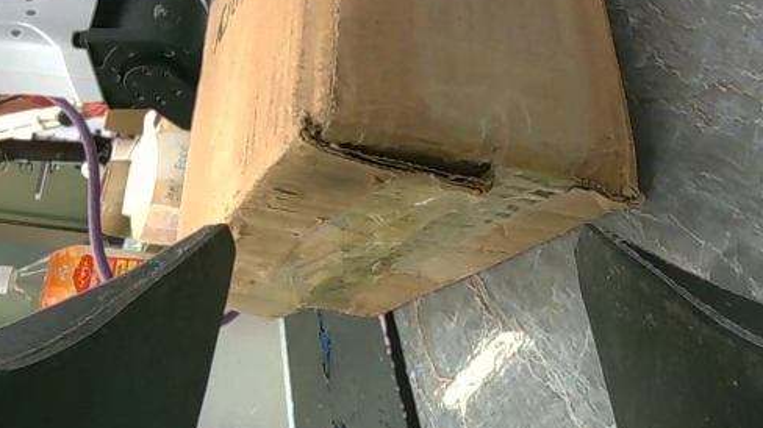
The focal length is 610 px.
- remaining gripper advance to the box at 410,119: 0.013 m
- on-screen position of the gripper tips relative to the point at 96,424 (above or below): above
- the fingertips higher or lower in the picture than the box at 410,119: lower
